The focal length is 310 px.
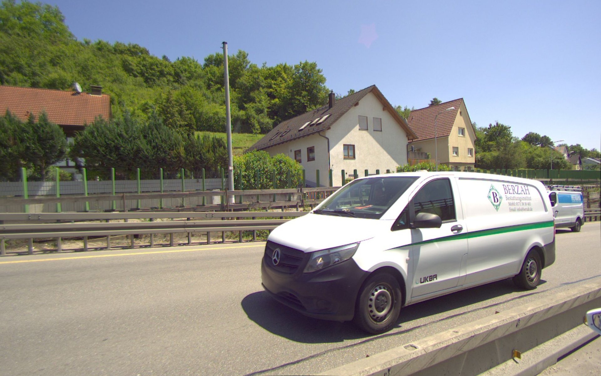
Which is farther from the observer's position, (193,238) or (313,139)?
(313,139)

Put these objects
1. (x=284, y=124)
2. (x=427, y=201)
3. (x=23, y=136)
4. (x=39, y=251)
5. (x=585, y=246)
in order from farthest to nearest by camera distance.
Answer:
(x=284, y=124) > (x=23, y=136) > (x=585, y=246) > (x=39, y=251) > (x=427, y=201)

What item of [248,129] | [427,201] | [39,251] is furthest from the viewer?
[248,129]

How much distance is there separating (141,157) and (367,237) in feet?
49.7

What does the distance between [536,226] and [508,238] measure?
0.99 meters

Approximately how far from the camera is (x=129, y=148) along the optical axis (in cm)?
1559

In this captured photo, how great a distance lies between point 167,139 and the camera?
16.7 meters

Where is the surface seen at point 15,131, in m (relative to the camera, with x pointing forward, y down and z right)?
(13.71, -2.50, -12.78)

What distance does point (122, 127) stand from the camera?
15858 millimetres

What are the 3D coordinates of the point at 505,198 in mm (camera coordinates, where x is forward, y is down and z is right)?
(4930, 133, 3249)

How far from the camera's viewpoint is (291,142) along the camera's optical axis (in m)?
31.8

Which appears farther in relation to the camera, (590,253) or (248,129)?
(248,129)

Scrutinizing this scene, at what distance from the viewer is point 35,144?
14.0m

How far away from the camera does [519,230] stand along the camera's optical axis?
16.2ft

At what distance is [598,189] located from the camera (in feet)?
89.5

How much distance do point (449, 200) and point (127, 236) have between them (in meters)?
8.38

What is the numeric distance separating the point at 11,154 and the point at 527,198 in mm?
18759

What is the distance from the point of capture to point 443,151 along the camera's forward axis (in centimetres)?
4159

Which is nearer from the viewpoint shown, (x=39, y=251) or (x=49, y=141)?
(x=39, y=251)

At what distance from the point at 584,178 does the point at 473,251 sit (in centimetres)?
3133

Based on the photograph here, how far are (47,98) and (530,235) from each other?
1348 inches

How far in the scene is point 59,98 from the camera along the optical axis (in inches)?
1053

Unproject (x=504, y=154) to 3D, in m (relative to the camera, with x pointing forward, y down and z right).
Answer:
(68.85, -7.64, 45.03)
